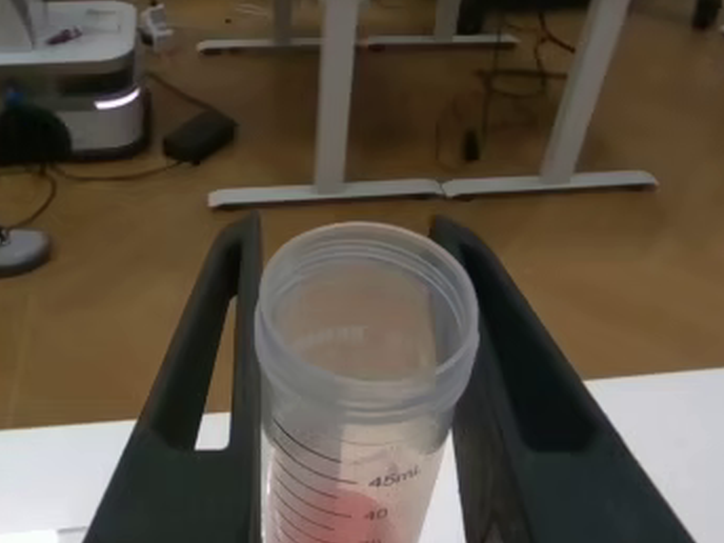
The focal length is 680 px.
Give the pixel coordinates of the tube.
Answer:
(363,386)

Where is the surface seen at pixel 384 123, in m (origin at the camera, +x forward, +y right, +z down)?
(2.057, 0.061, -0.445)

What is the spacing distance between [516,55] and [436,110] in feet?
1.90

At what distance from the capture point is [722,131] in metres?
2.19

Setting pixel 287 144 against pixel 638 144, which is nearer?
pixel 287 144

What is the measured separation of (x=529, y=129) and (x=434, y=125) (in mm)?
286

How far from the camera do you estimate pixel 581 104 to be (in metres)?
1.67

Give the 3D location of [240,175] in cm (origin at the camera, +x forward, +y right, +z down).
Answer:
(176.9, -32.1, -25.2)

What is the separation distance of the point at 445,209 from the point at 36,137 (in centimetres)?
105.5

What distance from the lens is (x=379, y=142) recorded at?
6.449 ft

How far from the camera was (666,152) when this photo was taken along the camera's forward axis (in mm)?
2052

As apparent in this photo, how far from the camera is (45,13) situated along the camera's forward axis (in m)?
1.76

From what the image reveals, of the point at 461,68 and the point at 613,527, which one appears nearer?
the point at 613,527

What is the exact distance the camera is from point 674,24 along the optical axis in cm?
287.6

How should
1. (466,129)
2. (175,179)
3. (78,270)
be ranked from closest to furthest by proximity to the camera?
1. (78,270)
2. (175,179)
3. (466,129)

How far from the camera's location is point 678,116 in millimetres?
2238

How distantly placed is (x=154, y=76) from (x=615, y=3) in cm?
138.3

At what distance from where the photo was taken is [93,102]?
167.0cm
